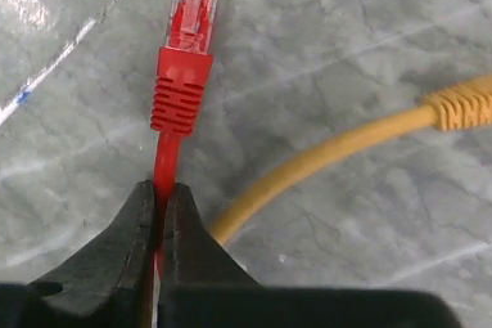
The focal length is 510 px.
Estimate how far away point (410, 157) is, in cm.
15.0
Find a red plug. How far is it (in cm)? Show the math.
Pixel: (184, 66)
Edges: (155, 91), (200, 102)
Size in pixels = √((200 − 155)² + (102 − 91)²) = 46 px
Actual size ≈ 1.2 cm
Depth = focal length × actual size ÷ size in pixels = 510 × 1.2 ÷ 46 = 13.3 cm
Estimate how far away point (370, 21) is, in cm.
13.7
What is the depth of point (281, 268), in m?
0.163
